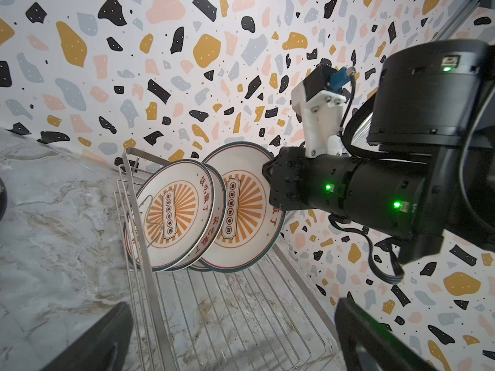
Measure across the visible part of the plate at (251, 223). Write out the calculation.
Real size ≈ 19.2 cm
Edge pixels: (241, 269), (245, 142)
Size in the image = √((245 - 241)² + (269 - 142)²) = 127 px
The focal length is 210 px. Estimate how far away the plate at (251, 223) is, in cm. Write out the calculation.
Depth = focal length × real size / size in the image = 210 × 19.2 / 127 = 31.7 cm
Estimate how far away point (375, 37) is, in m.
0.62
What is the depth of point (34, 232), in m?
0.29
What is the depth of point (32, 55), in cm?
36.6
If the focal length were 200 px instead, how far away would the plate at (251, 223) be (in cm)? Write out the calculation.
Depth = focal length × real size / size in the image = 200 × 19.2 / 127 = 30.2 cm
